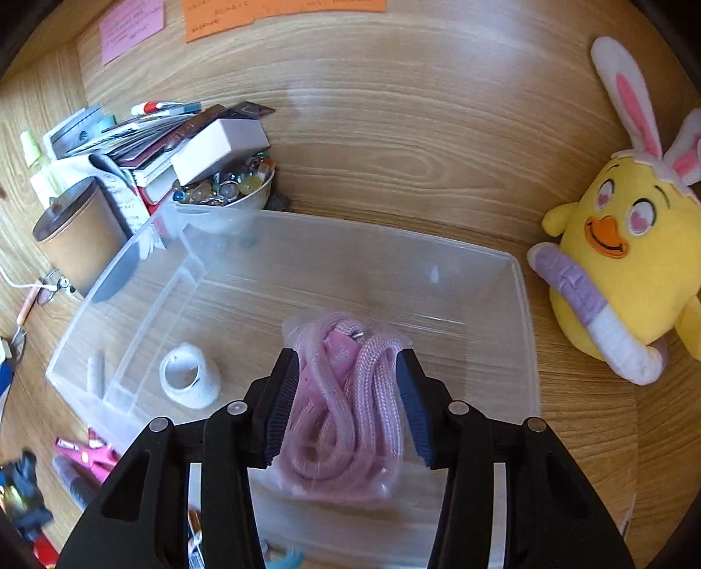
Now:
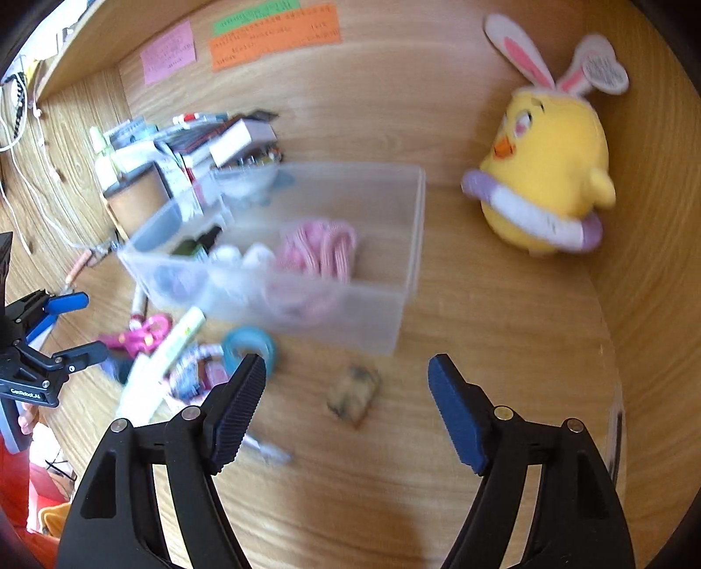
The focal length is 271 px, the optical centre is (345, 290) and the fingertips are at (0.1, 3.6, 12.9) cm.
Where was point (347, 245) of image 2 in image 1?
[389, 367]
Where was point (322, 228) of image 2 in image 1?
[351, 338]
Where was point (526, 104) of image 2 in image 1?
[648, 190]
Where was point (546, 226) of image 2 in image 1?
[637, 370]
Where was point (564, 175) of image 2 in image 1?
[671, 305]
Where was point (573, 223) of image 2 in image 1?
[658, 360]
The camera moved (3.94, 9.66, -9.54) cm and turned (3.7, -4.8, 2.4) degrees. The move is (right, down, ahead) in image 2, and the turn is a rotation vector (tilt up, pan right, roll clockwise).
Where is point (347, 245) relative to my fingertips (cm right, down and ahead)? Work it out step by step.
Match in image 1: (389, 367)
Lens distortion: small
Without the rotation = (389, 367) rotated by (-3.7, 4.8, -2.4) degrees = (418, 385)
Shift in y = 385 - 245 = 140 px
Pixels from centre = 385 - 290 = 95 px
Depth = (focal length * move down - pixels from centre * move ahead) / shift = (271 * 9.66 - 95 * (-9.54)) / 140 = (2617.86 - (-906.3)) / 140 = 3524.16 / 140 = 25.2 cm
Right of the camera = (x - centre x) * depth / focal length = (347 - 345) * 25.2 / 271 = 0.2 cm
Down from the camera = (y - centre y) * depth / focal length = (245 - 290) * 25.2 / 271 = -4.2 cm
Offset = (right, down, depth) - fingertips = (0.2, -4.2, 25.2) - (0.1, 3.6, 12.9) = (0.1, -7.8, 12.3) cm
Between the fingers? no
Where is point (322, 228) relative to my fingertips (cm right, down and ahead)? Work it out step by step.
Match in image 1: (351, 338)
Lens distortion: small
Without the rotation = (351, 338) rotated by (-3.7, 4.8, -2.4) degrees = (376, 356)
Shift in y = 356 - 228 = 128 px
Pixels from centre = 356 - 290 = 66 px
Depth = (focal length * move down - pixels from centre * move ahead) / shift = (271 * 9.66 - 66 * (-9.54)) / 128 = (2617.86 - (-629.64)) / 128 = 3247.5 / 128 = 25.4 cm
Right of the camera = (x - centre x) * depth / focal length = (322 - 345) * 25.4 / 271 = -2.2 cm
Down from the camera = (y - centre y) * depth / focal length = (228 - 290) * 25.4 / 271 = -5.8 cm
Offset = (right, down, depth) - fingertips = (-2.2, -5.8, 25.4) - (0.1, 3.6, 12.9) = (-2.3, -9.4, 12.5) cm
Between the fingers? no
